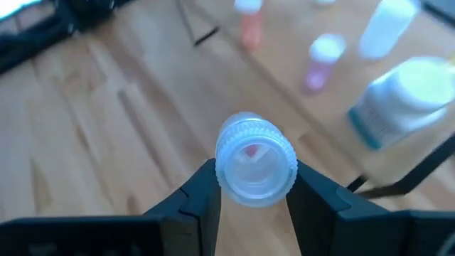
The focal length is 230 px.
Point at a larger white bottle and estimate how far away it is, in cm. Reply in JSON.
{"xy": [395, 13], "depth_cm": 20.8}
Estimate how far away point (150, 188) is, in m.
0.387
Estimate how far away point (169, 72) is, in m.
0.468
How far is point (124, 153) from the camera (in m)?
0.415
